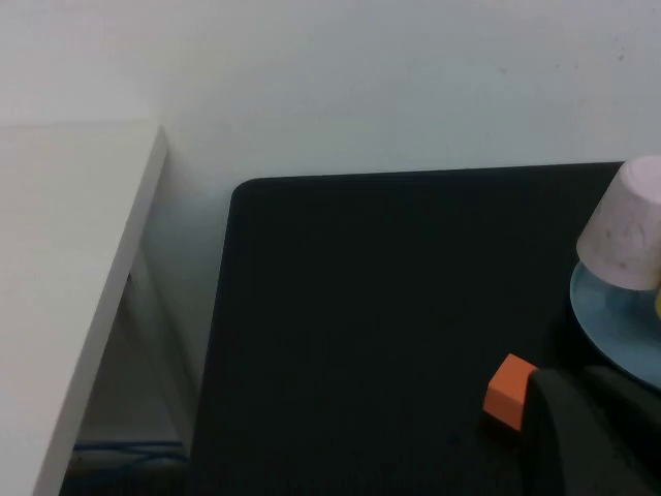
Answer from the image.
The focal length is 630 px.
The white shelf seen at (63, 258) and pixel (257, 473) sit about 26 cm from each other.
The camera's distance to the white shelf seen at (63, 258) comes out to 57 cm.
The camera's distance to pixel (541, 106) comes out to 72 cm.
Subtracting the depth of pixel (257, 473) from that of pixel (253, 284) gives 15 cm.
Pixel (269, 308) and pixel (541, 106) are 39 cm apart.
The camera is separated from pixel (369, 300) by 63 cm.
Between pixel (254, 288) and pixel (59, 336), the distance is 20 cm.
From where the picture was taken, pixel (59, 336) is about 51 cm away.
